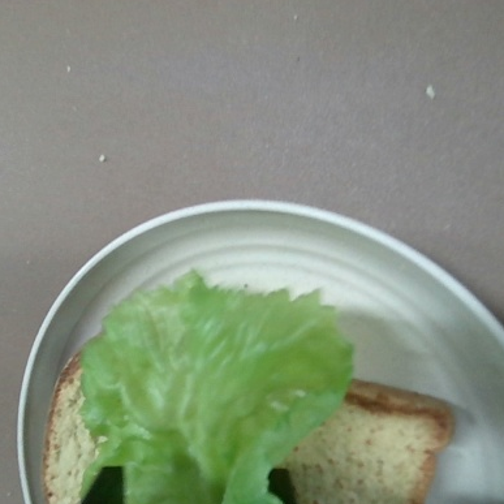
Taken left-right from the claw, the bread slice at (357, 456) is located 2.0 in to the right.
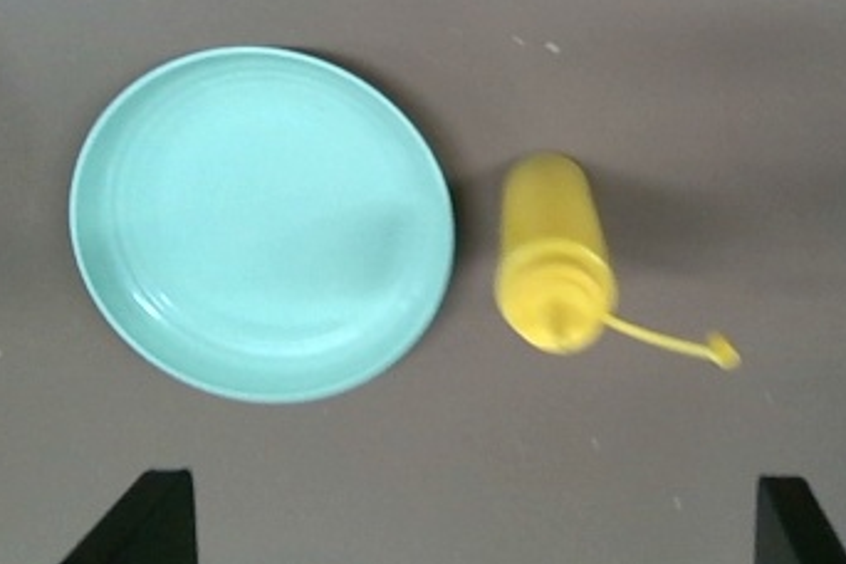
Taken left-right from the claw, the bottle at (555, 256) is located 0.6 in to the right.
